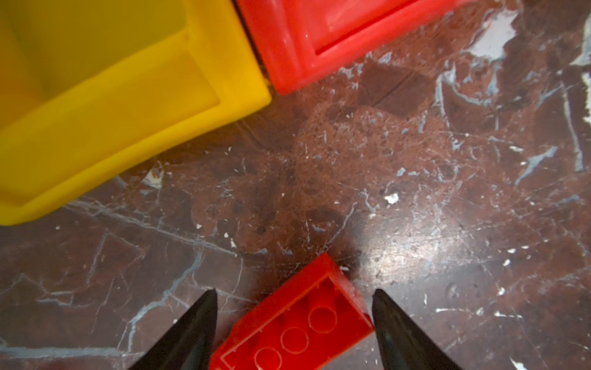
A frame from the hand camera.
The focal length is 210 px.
**In the wrist camera's image, what's the vertical gap between the plant-side yellow bin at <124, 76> and the gripper's pointing direction? Reply in plain English.**
That's 8.7 cm up, gripper frame.

**Do I correct left or right to get aligned with the plant-side yellow bin? Reply in plain English.**
Left, as far as I can tell.

**what correction lines the end effector up with the red lego at <310, 320>? horizontal and vertical
Reply in plain English.**
Slide 0.8 cm right and 0.3 cm down.

**how far do the fingers have to go forward to get to the plant-side yellow bin
Reply in plain English.**
0.6 cm or so.

